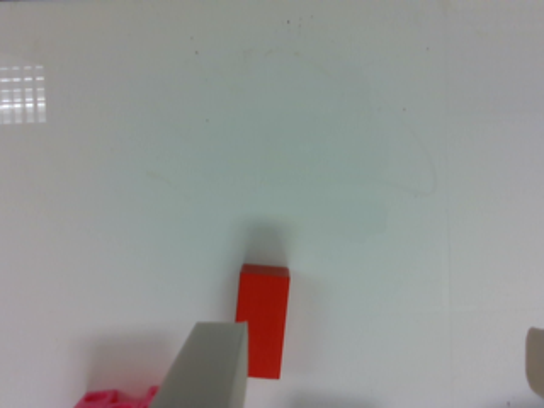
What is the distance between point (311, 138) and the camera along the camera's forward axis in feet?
1.035

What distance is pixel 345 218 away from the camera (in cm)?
31.8

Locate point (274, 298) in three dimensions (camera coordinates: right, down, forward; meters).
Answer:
(0.001, 0.054, 0.292)

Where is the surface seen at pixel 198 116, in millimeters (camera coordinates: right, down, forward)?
(-45, -52, 315)

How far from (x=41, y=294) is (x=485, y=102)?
0.959 ft

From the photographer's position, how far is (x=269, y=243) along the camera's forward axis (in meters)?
0.319

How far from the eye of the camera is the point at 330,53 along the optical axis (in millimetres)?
314

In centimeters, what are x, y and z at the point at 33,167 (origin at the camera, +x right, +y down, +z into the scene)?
(-14.4, -2.1, 31.5)

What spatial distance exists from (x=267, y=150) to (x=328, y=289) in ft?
0.306

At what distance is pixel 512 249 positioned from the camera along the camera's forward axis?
0.320m

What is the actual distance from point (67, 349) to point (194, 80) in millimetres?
181

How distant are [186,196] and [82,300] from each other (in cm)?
9.0

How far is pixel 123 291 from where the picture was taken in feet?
1.050

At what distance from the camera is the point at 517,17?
0.314 metres

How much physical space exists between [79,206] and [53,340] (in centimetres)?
8.4

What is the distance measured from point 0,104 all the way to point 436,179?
0.265 meters

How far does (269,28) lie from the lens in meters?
0.313

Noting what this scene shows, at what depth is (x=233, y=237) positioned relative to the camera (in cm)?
31.8
